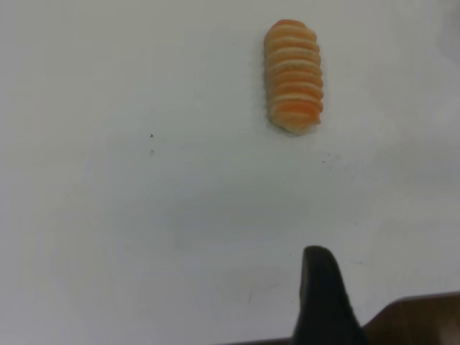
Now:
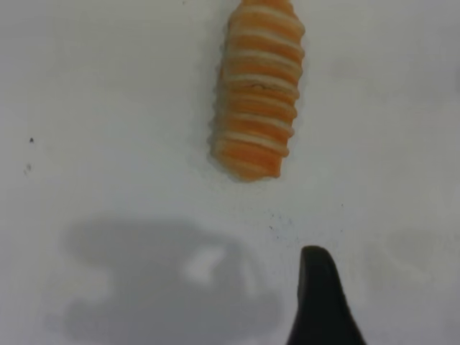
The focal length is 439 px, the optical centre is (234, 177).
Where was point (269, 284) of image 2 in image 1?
[331, 199]
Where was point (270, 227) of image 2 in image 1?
[322, 162]
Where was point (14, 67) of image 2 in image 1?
[135, 97]
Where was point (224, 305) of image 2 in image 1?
[300, 217]
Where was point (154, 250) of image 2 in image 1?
[242, 188]
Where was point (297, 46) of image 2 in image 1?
[312, 42]
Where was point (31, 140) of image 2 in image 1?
[152, 136]
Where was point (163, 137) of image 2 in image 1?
[234, 119]
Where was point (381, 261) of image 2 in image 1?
[416, 172]
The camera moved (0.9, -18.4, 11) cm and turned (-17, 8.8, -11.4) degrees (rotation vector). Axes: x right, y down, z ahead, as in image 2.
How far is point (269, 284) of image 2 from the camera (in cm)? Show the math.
In image 1: (331, 199)
Lens distortion: small
Without the rotation = (331, 199) rotated by (17, -8.8, 11.4) degrees = (270, 80)
Shift in y = 80 - 284 = -204 px
Pixels from centre = 80 - 177 = -97 px
Depth = (focal length · move down - pixels from centre · move ahead) / shift = (439 · (-18.4) - (-97) · 11) / (-204) = (-8077.6 - (-1067)) / (-204) = -7010.6 / (-204) = 34.4 cm
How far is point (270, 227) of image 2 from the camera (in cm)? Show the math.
In image 1: (322, 162)
Lens distortion: small
Without the rotation = (322, 162) rotated by (17, -8.8, 11.4) degrees = (271, 41)
Shift in y = 41 - 227 = -186 px
Pixels from centre = 41 - 177 = -136 px
Depth = (focal length · move down - pixels from centre · move ahead) / shift = (439 · (-18.4) - (-136) · 11) / (-186) = (-8077.6 - (-1496)) / (-186) = -6581.6 / (-186) = 35.4 cm
